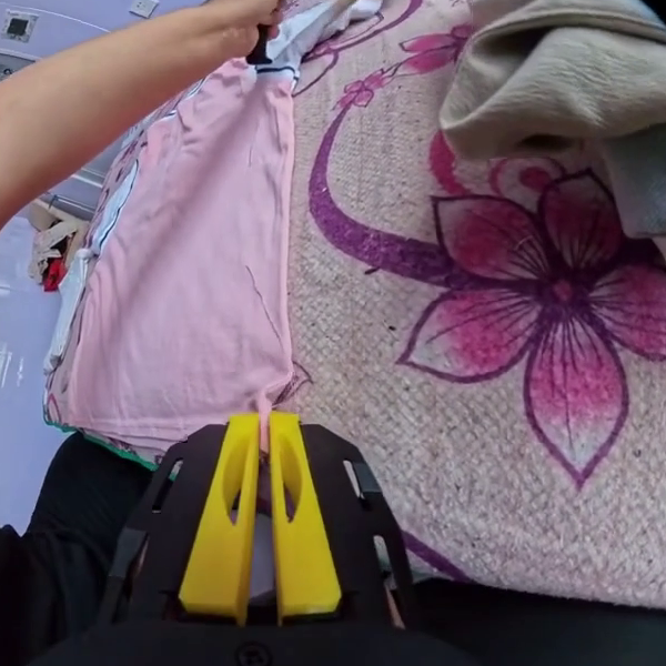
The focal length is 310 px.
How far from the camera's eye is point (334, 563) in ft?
0.188

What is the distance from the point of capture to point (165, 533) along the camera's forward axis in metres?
0.056

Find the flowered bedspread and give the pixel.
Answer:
(503,409)

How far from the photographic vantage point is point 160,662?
0.025 metres

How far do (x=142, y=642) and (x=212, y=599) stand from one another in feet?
0.058

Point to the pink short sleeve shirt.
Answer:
(192, 241)

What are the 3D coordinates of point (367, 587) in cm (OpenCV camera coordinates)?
(1.0, 5.2, 5.2)

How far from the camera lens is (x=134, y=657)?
0.024 metres

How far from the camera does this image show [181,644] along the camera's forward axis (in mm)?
30

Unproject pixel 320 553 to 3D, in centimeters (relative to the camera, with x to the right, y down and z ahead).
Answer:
(-0.1, 4.9, 5.9)

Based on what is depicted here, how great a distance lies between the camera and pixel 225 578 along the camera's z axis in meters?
0.049

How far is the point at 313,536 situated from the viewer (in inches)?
2.49

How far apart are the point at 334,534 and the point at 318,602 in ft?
0.060

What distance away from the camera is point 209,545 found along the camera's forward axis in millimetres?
56

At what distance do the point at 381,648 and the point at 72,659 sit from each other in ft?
0.183
